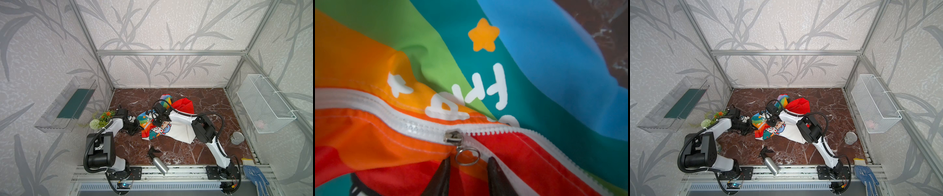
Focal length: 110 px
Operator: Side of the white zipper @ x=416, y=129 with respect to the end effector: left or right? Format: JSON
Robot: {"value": "left"}
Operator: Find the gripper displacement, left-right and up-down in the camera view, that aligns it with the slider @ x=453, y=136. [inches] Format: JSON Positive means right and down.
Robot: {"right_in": -0.4, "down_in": -1.0}
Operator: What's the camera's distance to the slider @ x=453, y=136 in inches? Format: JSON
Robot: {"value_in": 3.3}
